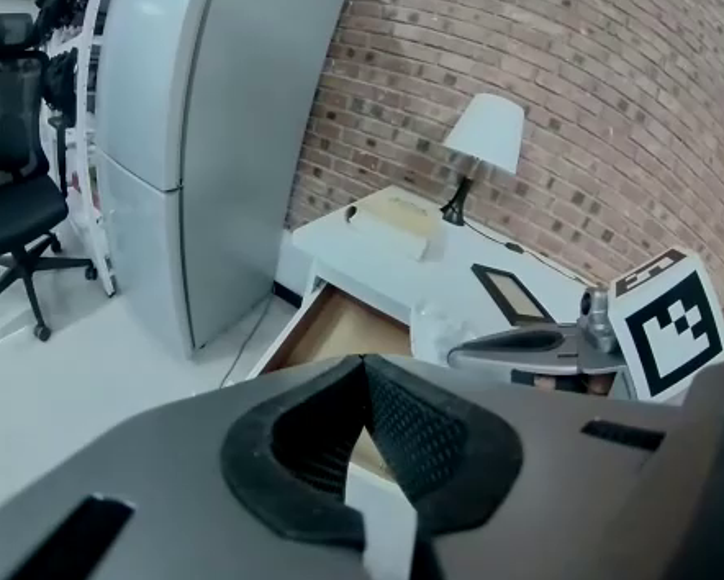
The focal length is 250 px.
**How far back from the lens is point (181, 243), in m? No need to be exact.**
0.56 metres, roughly.

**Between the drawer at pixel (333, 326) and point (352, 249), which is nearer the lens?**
point (352, 249)

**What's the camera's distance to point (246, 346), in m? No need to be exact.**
Its depth is about 1.01 metres.

